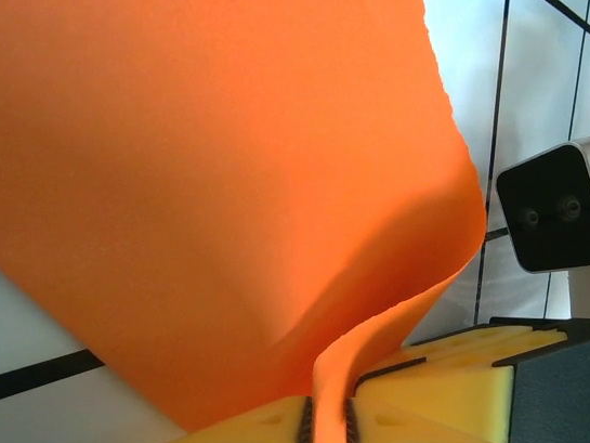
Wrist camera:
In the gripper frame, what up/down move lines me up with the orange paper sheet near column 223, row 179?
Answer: Up 49mm
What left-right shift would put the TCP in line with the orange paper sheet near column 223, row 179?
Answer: Left 21mm
